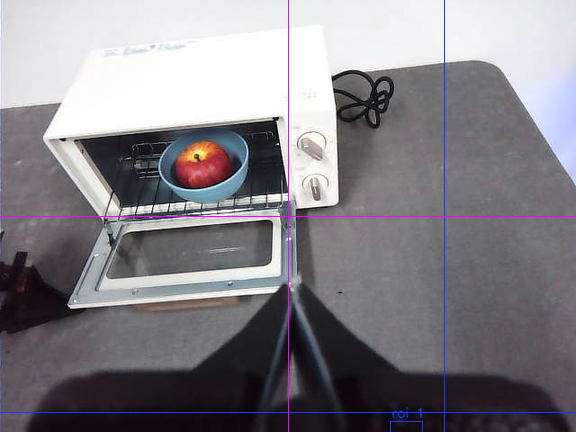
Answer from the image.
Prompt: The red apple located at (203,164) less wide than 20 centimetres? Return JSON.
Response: {"value": true}

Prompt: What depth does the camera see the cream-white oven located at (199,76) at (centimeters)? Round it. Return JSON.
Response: {"value_cm": 54}

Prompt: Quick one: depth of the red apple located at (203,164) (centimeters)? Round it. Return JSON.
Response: {"value_cm": 52}

